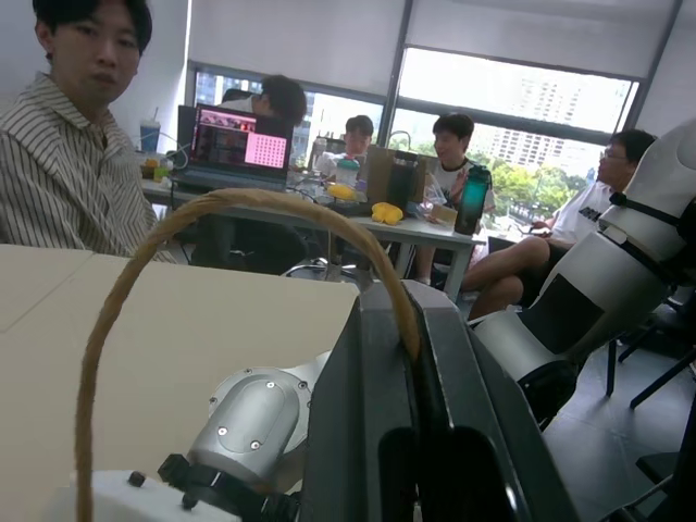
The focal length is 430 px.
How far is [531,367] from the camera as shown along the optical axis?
0.282 meters

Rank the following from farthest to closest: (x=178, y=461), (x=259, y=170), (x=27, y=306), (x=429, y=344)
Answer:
(x=259, y=170) > (x=27, y=306) > (x=178, y=461) > (x=429, y=344)

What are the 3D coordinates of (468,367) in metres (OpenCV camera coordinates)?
(0.019, 0.015, 0.064)

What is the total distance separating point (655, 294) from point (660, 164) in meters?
0.085

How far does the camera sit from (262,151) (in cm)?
129.1

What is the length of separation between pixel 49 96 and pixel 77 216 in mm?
220

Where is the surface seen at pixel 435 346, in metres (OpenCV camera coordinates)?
(0.014, 0.012, 0.066)

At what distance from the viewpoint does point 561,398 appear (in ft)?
0.987

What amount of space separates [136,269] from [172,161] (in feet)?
4.071

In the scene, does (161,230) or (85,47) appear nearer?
(161,230)

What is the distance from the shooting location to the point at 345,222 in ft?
0.229

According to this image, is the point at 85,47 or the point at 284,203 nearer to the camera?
the point at 284,203

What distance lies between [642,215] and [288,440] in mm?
266

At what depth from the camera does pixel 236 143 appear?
1.261 metres

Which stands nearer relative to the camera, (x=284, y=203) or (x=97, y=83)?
(x=284, y=203)

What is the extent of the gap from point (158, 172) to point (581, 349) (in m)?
1.122

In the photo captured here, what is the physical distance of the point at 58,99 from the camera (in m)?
0.779

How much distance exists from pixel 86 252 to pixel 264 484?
0.651 m

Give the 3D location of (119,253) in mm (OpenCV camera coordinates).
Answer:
(-450, -25, 861)

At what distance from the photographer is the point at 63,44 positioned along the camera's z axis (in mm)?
773

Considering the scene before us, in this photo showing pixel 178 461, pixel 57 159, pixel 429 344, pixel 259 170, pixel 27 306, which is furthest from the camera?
pixel 259 170

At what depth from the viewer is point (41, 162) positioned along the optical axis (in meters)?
0.741

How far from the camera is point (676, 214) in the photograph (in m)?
0.265
